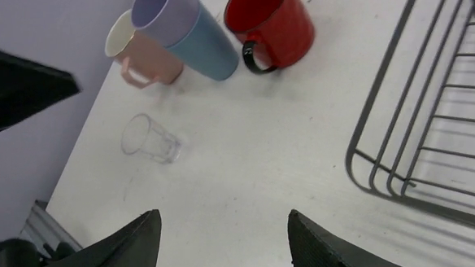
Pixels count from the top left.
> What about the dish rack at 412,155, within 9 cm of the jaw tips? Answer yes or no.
no
